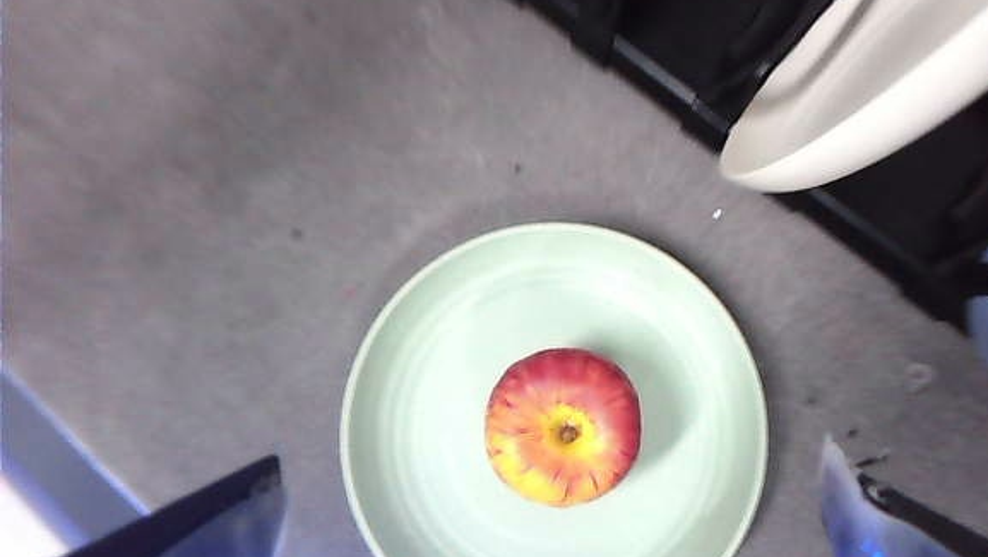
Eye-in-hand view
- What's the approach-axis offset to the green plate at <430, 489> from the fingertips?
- Along the tool axis, the green plate at <430, 489> sits beyond the tool tip by 210 mm.
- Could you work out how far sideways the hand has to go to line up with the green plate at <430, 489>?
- Compared with the fingertips, the green plate at <430, 489> sits off to the side by 64 mm to the left.
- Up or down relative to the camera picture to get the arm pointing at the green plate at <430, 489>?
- In my own camera frame, to point at the green plate at <430, 489> I have to go down.
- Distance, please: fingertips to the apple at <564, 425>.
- The straight-line distance between the gripper tips and the apple at <564, 425> is 192 mm.
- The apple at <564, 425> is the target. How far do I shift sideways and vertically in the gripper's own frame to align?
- To line the gripper up with the apple at <564, 425> in its own frame, it should move 2 mm to the right and 83 mm down.
